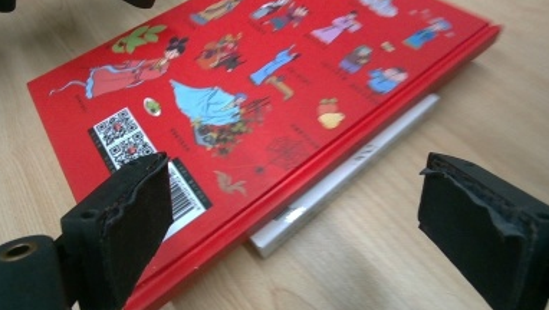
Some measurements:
> Guess how far the cover located at x=252, y=83 is from the lens. Answer in mm.
The camera's distance to the cover located at x=252, y=83 comes out to 179 millimeters.
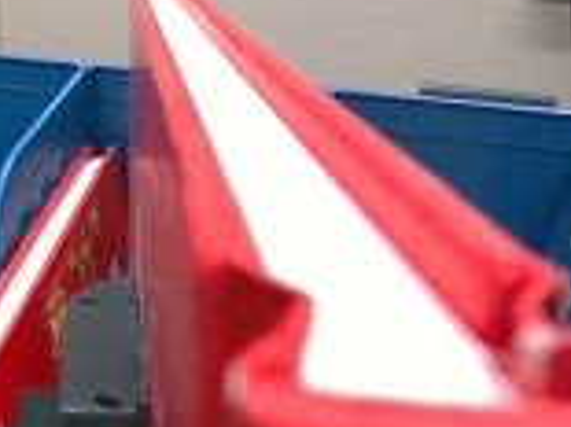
> Guess how far the rack located at x=528, y=163 is from the lens. Answer in mm.
The camera's distance to the rack located at x=528, y=163 comes out to 282 millimeters.
